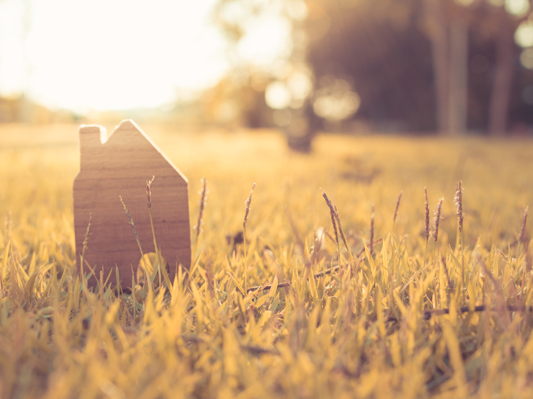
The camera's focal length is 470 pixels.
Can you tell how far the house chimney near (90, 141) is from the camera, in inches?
Roughly 9.3 in.
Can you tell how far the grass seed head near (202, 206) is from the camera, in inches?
Roughly 9.4 in.
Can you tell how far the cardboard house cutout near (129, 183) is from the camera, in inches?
Roughly 9.4 in.
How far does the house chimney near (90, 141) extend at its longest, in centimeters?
Roughly 2.3 cm.
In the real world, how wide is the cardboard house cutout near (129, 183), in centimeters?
Roughly 5.8 cm.
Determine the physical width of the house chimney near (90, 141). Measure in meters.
Roughly 0.011 m.
